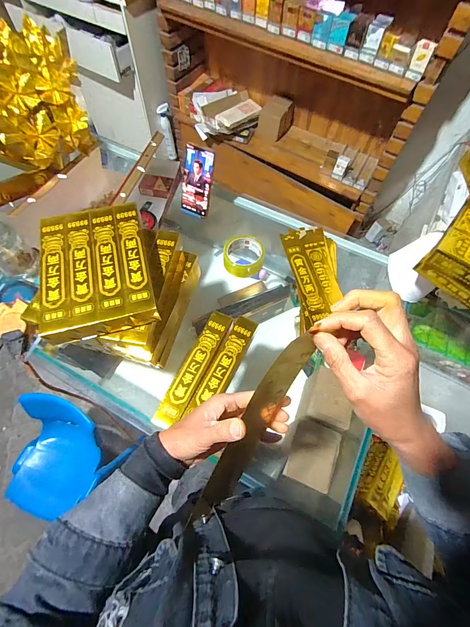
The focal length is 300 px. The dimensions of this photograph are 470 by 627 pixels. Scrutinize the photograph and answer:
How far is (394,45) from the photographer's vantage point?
0.963 m

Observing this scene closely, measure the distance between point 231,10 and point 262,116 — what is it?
420mm

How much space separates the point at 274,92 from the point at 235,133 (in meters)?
0.278

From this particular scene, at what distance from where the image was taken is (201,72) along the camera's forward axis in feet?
4.996

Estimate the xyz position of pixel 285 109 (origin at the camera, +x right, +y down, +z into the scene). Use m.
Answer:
(0.248, -1.002, 1.471)

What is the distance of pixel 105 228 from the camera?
0.519 m

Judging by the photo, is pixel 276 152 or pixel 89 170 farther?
pixel 276 152

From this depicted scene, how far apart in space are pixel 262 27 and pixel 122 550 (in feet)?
5.093

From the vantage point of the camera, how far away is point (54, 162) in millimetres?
723

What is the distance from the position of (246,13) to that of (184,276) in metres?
1.176

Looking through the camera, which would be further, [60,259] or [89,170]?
[89,170]

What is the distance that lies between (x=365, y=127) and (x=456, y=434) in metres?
1.501

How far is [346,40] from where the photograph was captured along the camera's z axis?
3.359ft

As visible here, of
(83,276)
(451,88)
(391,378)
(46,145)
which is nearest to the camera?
(391,378)

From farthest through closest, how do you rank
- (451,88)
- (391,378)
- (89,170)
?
(451,88) → (89,170) → (391,378)

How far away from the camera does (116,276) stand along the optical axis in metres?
0.479

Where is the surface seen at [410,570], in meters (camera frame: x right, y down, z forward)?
(0.166, 0.244, 0.284)

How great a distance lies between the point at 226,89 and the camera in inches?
62.34

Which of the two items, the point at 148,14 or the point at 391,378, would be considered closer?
the point at 391,378

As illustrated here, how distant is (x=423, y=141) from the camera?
1.383 meters

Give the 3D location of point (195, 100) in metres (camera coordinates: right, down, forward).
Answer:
(-0.193, -1.043, 1.465)

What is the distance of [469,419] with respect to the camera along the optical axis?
0.955 meters

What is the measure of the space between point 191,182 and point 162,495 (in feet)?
2.052
